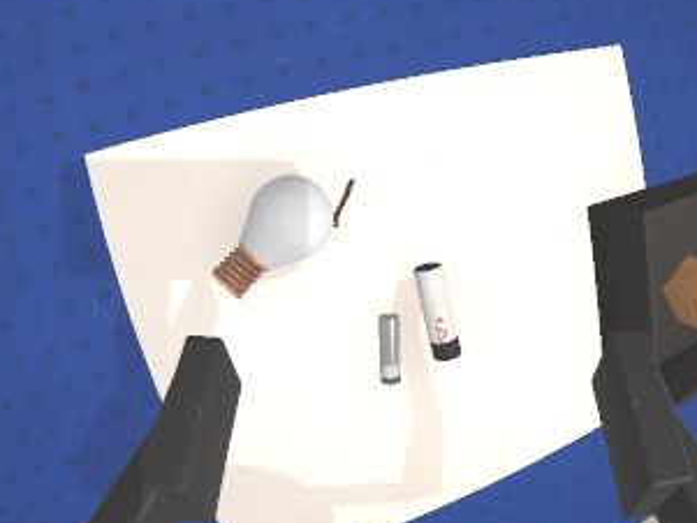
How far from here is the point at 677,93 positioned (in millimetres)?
432

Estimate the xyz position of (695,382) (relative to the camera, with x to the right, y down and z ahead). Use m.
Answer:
(0.309, 0.119, 0.418)

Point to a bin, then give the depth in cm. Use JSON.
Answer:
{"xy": [681, 234], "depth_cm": 45.4}

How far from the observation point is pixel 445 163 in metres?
0.382

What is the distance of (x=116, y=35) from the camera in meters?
0.311

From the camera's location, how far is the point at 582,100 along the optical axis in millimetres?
404

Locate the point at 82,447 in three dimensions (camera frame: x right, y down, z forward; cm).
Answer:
(-19.2, 13.5, 34.8)

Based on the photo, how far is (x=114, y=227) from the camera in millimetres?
332

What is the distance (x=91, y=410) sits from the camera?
34.6 centimetres

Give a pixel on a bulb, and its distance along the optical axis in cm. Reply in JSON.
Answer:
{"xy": [276, 232], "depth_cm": 31.0}

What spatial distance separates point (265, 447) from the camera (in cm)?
38.3

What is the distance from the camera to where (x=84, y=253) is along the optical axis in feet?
1.082

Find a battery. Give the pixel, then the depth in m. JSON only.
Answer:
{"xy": [390, 348], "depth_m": 0.379}
